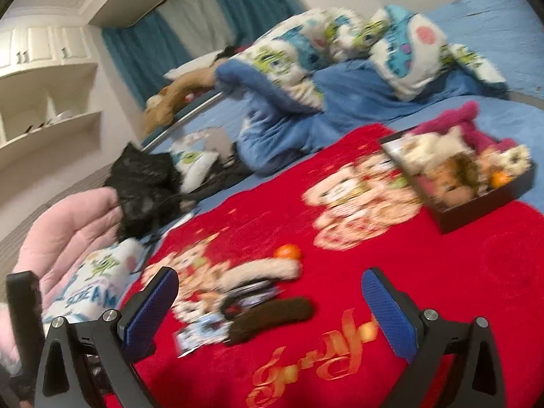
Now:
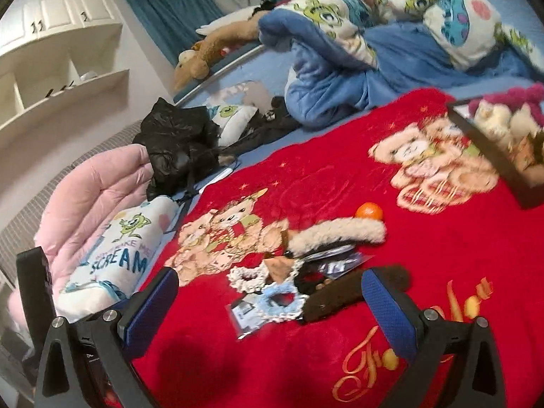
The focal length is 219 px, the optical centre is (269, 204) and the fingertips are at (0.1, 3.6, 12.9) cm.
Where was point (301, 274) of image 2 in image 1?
[227, 305]
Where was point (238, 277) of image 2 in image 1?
[182, 309]
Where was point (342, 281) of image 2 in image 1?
[255, 311]
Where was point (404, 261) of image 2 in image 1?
[312, 293]
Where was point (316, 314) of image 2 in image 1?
[237, 338]
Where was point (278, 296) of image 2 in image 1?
[211, 324]
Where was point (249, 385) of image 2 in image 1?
[186, 393]
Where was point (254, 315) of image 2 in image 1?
[192, 339]
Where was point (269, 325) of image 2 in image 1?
[202, 346]
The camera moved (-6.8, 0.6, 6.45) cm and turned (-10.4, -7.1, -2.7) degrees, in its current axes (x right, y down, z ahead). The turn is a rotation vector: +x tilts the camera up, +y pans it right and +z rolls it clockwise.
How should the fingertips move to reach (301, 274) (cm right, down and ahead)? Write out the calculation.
Same point in image 1: (227, 305)
Lens distortion: too large to triangulate
Depth by eye: about 23.5 cm
Right of the camera: about 3.7 cm
Down from the camera: about 7.8 cm
Offset = (right, down, depth) - fingertips = (3.7, 7.8, 23.5) - (0.1, 3.6, 12.9) = (3.6, 4.2, 10.6) cm
Would the fingertips close on that exact spot? no
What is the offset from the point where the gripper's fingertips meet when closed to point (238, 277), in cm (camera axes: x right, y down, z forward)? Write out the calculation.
Same point in image 1: (182, 309)
Lens distortion: too large to triangulate
Depth by eye: about 30.3 cm
Right of the camera: about -4.5 cm
Down from the camera: about 10.6 cm
Offset = (right, down, depth) - fingertips = (-4.5, 10.6, 30.3) - (0.1, 3.6, 12.9) = (-4.6, 7.0, 17.4) cm
Would the fingertips close on that exact spot? no
